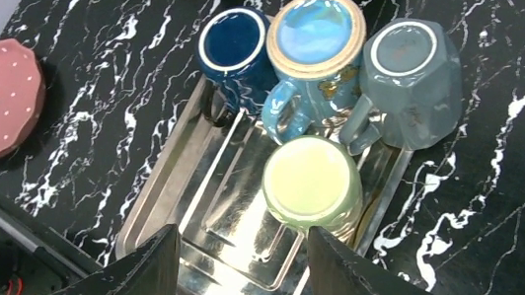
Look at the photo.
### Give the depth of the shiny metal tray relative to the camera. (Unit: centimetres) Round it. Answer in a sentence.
That's 41 cm.

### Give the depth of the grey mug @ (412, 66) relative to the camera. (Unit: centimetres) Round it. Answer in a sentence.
That's 28 cm.

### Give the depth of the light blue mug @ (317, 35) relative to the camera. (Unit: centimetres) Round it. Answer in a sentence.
That's 32 cm.

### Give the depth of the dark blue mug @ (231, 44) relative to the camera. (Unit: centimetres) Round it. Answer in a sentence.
That's 38 cm.

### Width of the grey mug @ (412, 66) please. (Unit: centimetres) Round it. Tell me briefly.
The grey mug @ (412, 66): about 8 cm.

